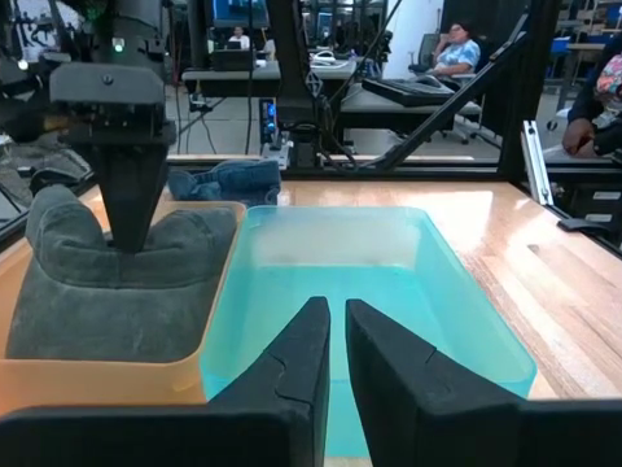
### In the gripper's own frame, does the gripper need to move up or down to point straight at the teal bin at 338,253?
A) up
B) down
B

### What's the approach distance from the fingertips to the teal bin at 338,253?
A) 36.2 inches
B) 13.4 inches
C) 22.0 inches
B

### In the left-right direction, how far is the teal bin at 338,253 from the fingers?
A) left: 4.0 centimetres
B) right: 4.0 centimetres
B

